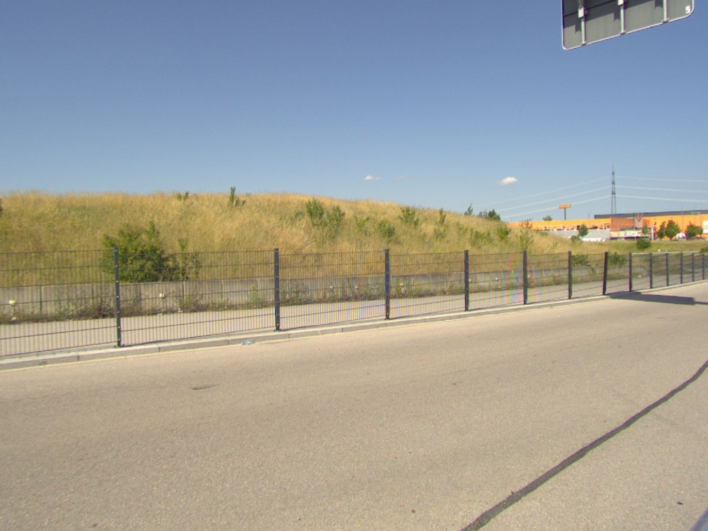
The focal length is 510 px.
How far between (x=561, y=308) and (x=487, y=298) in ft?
10.4

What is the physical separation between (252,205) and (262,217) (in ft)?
15.8

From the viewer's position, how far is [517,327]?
9775mm

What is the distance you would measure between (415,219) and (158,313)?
2278 cm

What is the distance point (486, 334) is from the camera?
29.3ft

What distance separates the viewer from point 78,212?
19449 millimetres

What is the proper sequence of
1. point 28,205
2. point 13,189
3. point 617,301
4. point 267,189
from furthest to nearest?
point 267,189 > point 13,189 > point 28,205 > point 617,301

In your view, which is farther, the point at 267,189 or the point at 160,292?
the point at 267,189

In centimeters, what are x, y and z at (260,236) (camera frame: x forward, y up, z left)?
(2083, 114, 386)

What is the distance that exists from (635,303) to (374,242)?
13179mm

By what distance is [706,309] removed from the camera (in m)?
13.6

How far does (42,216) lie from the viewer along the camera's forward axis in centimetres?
1862

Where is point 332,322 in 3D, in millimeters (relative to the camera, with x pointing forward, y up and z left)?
(9759, -1042, 421)

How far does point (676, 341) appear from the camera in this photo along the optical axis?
8.75 m

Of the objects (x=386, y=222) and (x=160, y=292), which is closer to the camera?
(x=160, y=292)

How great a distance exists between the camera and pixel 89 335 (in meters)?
8.32

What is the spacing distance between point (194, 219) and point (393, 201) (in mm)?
23547

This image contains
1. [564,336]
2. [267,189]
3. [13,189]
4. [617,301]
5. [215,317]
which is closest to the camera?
[564,336]

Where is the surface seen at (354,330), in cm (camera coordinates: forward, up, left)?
(905, -109, 1)

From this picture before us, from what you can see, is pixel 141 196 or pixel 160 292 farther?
pixel 141 196

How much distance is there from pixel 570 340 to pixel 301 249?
13.1 meters

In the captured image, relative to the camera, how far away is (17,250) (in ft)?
46.2

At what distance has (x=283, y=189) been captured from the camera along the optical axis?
36.2m
